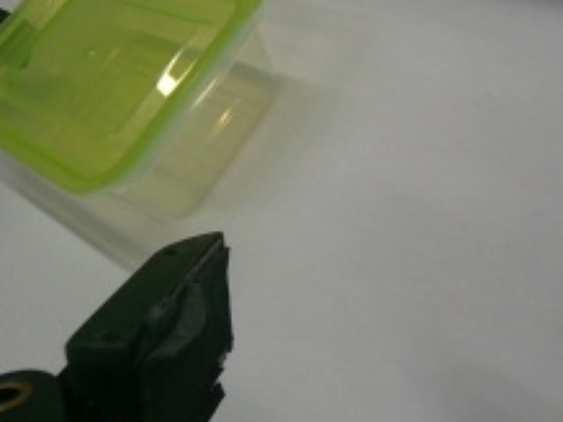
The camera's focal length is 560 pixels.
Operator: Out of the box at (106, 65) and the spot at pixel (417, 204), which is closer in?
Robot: Pretty sure it's the spot at pixel (417, 204).
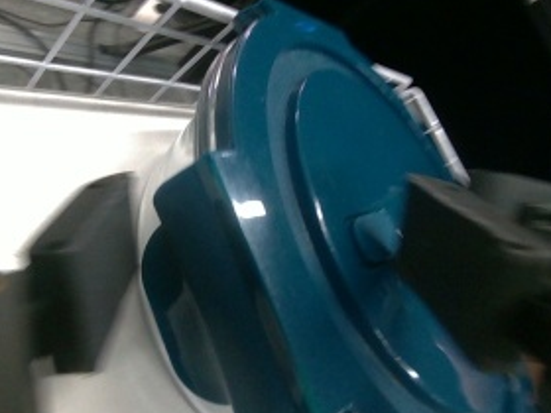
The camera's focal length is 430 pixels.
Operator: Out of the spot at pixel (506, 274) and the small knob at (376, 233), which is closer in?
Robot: Pretty sure it's the spot at pixel (506, 274).
